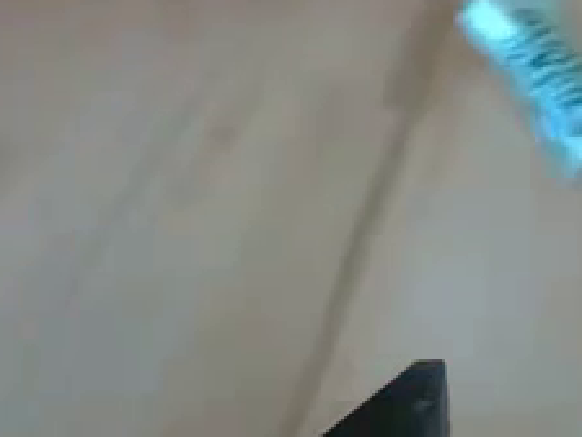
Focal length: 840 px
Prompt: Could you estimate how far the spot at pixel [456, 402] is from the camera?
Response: The camera is 20.7 cm from the spot at pixel [456, 402].

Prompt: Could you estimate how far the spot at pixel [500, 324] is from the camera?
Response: The camera is 21.0 cm from the spot at pixel [500, 324].

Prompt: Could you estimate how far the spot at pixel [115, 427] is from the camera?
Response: The camera is 20.6 cm from the spot at pixel [115, 427].

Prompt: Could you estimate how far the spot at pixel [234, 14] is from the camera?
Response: The camera is 22.3 cm from the spot at pixel [234, 14].

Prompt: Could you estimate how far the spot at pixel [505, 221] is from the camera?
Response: The camera is 21.5 cm from the spot at pixel [505, 221].

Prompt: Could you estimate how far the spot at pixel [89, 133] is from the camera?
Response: The camera is 21.7 cm from the spot at pixel [89, 133].

